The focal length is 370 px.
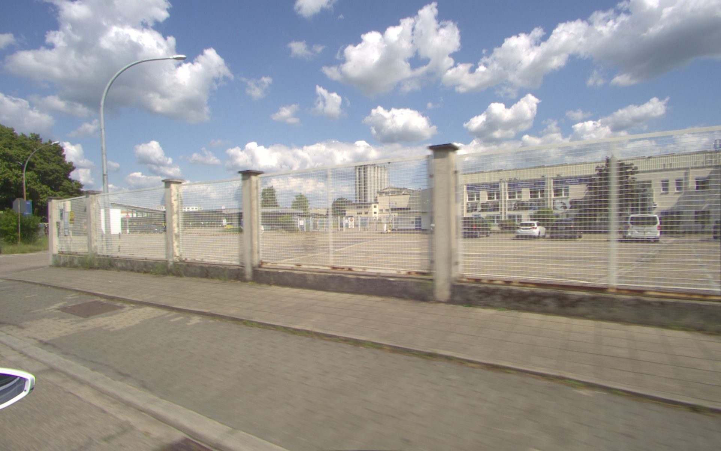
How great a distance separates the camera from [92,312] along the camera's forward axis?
21.7ft

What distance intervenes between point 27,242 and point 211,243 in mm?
22425

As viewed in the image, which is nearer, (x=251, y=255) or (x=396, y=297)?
(x=396, y=297)

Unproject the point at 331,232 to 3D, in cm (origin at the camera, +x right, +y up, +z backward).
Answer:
(-56, 0, -706)

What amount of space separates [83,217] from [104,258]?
2121 mm

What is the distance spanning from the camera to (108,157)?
13153 mm

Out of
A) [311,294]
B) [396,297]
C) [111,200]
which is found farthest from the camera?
[111,200]

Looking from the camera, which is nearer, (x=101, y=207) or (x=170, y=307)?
(x=170, y=307)

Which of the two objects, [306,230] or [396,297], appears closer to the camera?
[396,297]

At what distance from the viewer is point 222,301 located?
262 inches

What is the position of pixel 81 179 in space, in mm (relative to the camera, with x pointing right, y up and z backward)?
(-36558, 6657, -48267)

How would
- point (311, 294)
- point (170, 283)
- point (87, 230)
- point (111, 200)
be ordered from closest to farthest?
point (311, 294) → point (170, 283) → point (111, 200) → point (87, 230)

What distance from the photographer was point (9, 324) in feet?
19.8

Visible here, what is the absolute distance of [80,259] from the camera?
12587mm

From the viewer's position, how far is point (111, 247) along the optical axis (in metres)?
11.7

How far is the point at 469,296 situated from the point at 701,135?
3318 mm

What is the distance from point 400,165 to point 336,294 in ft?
8.26

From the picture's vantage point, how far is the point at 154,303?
6.76m

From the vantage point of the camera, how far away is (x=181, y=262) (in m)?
9.63

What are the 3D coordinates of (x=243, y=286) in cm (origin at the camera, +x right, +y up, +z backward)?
(-252, -111, -790)

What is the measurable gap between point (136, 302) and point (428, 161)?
5986 millimetres

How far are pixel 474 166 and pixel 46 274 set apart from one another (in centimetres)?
1240

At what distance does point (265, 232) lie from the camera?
7.93 metres
